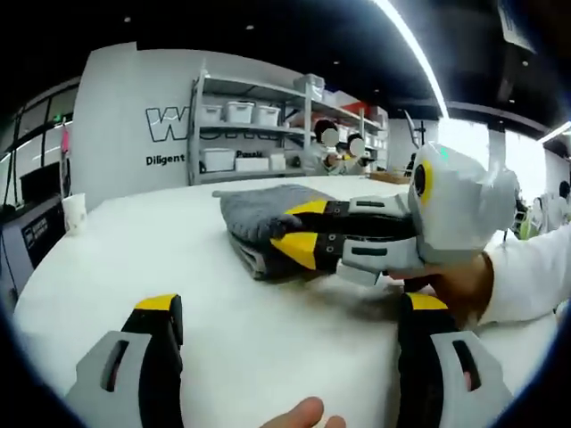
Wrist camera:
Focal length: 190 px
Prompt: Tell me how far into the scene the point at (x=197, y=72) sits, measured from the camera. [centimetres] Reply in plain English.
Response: From the viewpoint of this photo, the point at (x=197, y=72) is 182.8 cm away.

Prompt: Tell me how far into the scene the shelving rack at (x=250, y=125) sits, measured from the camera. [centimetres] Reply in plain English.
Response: From the viewpoint of this photo, the shelving rack at (x=250, y=125) is 193.8 cm away.

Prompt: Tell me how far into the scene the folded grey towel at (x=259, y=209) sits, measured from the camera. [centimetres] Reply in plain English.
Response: From the viewpoint of this photo, the folded grey towel at (x=259, y=209) is 23.9 cm away.

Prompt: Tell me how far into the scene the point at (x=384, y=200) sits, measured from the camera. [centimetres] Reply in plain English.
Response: From the viewpoint of this photo, the point at (x=384, y=200) is 16.1 cm away.

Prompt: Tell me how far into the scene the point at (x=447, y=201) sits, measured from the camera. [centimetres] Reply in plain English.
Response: From the viewpoint of this photo, the point at (x=447, y=201) is 8.2 cm away.

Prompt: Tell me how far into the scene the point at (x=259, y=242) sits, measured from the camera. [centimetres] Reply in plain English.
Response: From the viewpoint of this photo, the point at (x=259, y=242) is 18.9 cm away.

